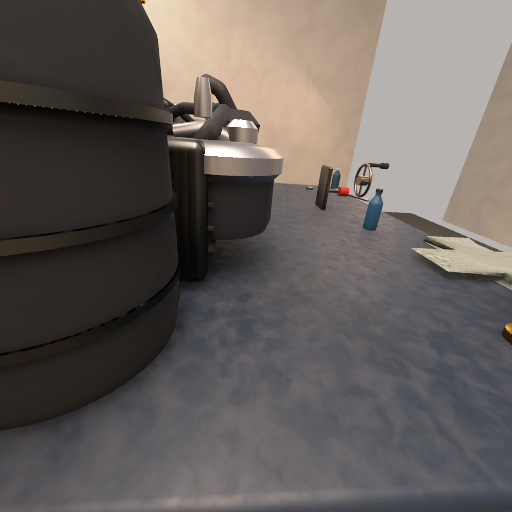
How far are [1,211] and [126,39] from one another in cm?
22.1

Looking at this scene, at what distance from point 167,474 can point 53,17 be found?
0.476 metres

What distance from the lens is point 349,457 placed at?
1.088ft

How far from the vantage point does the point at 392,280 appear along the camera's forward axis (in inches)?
31.44

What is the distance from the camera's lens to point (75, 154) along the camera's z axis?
25.7cm

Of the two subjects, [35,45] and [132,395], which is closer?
[35,45]

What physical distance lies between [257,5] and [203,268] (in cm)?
447.9

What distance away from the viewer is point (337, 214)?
153.3 centimetres

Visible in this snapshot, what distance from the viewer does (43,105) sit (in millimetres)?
221

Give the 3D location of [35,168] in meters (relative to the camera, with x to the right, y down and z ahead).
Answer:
(-0.207, -0.082, 0.238)

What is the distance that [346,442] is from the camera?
348 mm

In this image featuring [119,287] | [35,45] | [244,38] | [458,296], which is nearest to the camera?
[35,45]

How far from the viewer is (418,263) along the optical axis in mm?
939

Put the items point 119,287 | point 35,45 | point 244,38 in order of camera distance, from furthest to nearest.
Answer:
point 244,38
point 119,287
point 35,45

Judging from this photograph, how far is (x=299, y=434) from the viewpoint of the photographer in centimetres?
35.3

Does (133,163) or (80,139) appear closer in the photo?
(80,139)

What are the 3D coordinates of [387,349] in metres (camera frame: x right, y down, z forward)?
(0.269, 0.191, 0.518)

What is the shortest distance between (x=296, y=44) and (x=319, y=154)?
1.575m

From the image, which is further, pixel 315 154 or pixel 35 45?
pixel 315 154

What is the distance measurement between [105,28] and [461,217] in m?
6.227

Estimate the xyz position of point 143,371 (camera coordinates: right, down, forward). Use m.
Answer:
(-0.189, 0.194, 0.427)

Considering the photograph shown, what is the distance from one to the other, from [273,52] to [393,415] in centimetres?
463.9

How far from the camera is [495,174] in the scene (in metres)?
4.289
